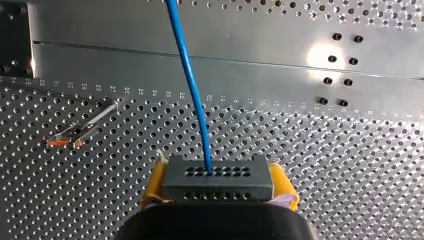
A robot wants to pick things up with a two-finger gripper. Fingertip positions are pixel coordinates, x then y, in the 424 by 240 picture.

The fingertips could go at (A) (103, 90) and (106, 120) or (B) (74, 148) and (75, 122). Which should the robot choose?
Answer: B

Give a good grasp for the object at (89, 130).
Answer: [[74, 121], [76, 149]]

